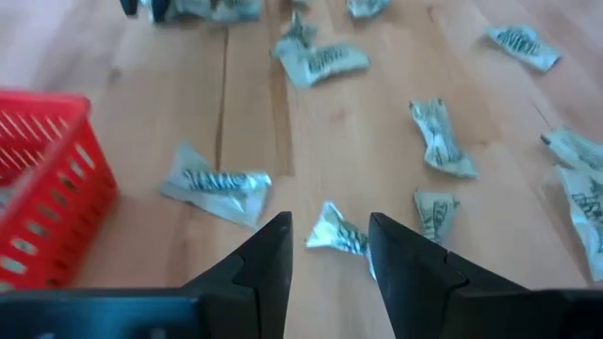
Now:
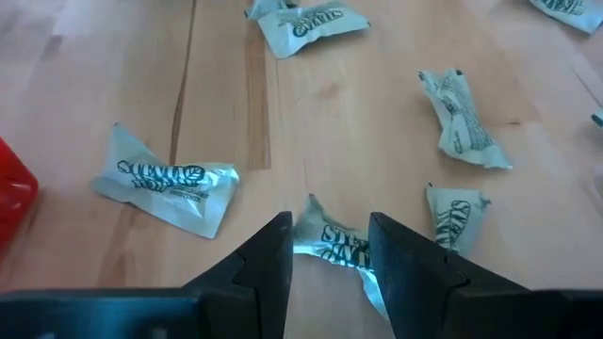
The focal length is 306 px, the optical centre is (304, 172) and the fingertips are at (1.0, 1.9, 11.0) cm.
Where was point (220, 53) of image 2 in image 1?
[251, 84]
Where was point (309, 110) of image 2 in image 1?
[324, 130]
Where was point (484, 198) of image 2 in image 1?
[456, 200]
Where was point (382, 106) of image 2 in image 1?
[381, 128]
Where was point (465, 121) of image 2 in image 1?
[444, 139]
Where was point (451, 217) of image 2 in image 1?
[433, 214]
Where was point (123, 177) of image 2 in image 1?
[184, 182]
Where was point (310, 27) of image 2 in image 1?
[322, 65]
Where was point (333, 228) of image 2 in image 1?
[345, 226]
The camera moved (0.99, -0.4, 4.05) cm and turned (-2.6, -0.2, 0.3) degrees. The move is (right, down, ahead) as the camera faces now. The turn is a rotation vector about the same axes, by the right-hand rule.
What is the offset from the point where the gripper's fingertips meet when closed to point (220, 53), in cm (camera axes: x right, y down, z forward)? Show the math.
Match in image 1: (251, 84)
Lens distortion: small
With the camera's turn undone = (251, 84) rotated by (2.6, 0.2, -0.3) degrees = (251, 69)
Parallax in x = 251 - 220 = 31 px
Pixels from centre = 251 - 304 = -53 px
Depth = (focal length * move right - pixels from centre * move ahead) / parallax = (306 * 0.99 - (-53) * 4.05) / 31 = (302.94 - (-214.65)) / 31 = 517.59 / 31 = 16.7 cm
Right of the camera = (x - centre x) * depth / focal length = (220 - 304) * 16.7 / 306 = -4.6 cm
Down from the camera = (y - centre y) * depth / focal length = (53 - 172) * 16.7 / 306 = -6.5 cm
Offset = (right, down, depth) - fingertips = (-4.6, -6.5, 16.7) - (1.0, 1.9, 11.0) = (-5.6, -8.4, 5.7) cm
Between the fingers? no
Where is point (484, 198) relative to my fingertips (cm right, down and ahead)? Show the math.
Match in image 1: (456, 200)
Lens distortion: small
With the camera's turn undone = (456, 200) rotated by (2.6, 0.2, -0.3) degrees = (457, 185)
Parallax in x = 457 - 484 = -27 px
Pixels from centre = 457 - 304 = 153 px
Depth = (focal length * move right - pixels from centre * move ahead) / parallax = (306 * 0.99 - 153 * 4.05) / (-27) = (302.94 - 619.65) / (-27) = -316.71 / (-27) = 11.7 cm
Right of the camera = (x - centre x) * depth / focal length = (484 - 304) * 11.7 / 306 = 6.9 cm
Down from the camera = (y - centre y) * depth / focal length = (198 - 172) * 11.7 / 306 = 1.0 cm
Offset = (right, down, depth) - fingertips = (6.9, 1.0, 11.7) - (1.0, 1.9, 11.0) = (5.9, -0.9, 0.7) cm
Between the fingers? no
